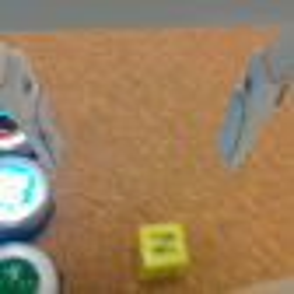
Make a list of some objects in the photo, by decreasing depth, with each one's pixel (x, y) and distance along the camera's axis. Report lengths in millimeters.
illuminated silver button: [26, 201]; 293 mm
yellow cube: [162, 246]; 289 mm
illuminated silver button: [22, 267]; 266 mm

